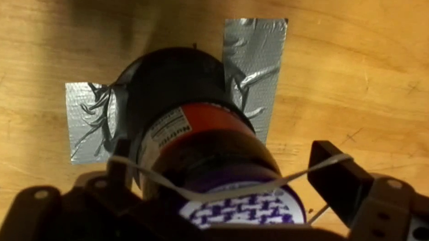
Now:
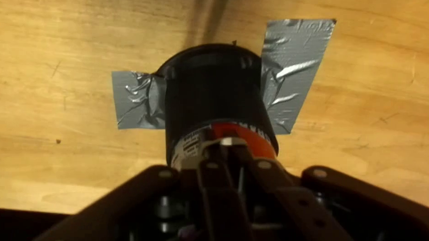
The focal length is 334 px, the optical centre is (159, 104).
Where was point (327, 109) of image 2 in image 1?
[295, 126]
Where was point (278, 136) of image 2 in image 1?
hidden
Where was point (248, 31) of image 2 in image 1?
[207, 32]
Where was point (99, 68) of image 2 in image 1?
[51, 80]
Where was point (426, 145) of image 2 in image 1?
[396, 168]
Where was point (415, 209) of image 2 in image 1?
on the gripper
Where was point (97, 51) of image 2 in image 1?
[50, 58]
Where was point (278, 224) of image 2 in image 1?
on the gripper
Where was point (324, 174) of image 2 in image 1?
on the gripper
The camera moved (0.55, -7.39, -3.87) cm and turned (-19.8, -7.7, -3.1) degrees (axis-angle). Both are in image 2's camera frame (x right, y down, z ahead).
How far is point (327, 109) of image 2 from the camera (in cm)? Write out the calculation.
In image 1: (295, 126)
Lens distortion: small
Without the rotation = (295, 126) rotated by (19.8, 7.7, 3.1) degrees = (359, 15)
Shift in y = 15 - 109 = -94 px
Pixels from centre = 15 - 104 = -89 px
Depth = (focal length * move down - pixels from centre * move ahead) / shift = (334 * (-7.39) - (-89) * (-3.87)) / (-94) = (-2468.26 - 344.43) / (-94) = -2812.69 / (-94) = 29.9 cm
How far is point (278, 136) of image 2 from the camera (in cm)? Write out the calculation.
In image 1: hidden, so can't triangulate
Estimated depth ~ 32.6 cm
